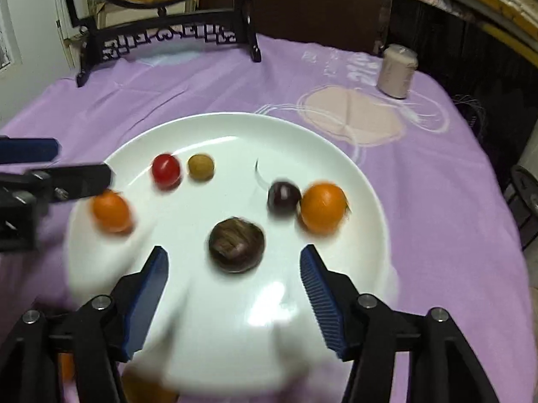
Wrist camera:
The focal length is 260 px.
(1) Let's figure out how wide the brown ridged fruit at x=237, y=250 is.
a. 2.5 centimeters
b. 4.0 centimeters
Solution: b
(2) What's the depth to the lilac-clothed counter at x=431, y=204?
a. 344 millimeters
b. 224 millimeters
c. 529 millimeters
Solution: b
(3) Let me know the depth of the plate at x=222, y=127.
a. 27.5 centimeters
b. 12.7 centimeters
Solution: a
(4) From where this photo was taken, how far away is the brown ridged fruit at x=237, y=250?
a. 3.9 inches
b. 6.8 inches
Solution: b
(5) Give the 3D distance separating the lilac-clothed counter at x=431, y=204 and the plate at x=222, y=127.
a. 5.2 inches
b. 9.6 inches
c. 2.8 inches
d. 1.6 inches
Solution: b
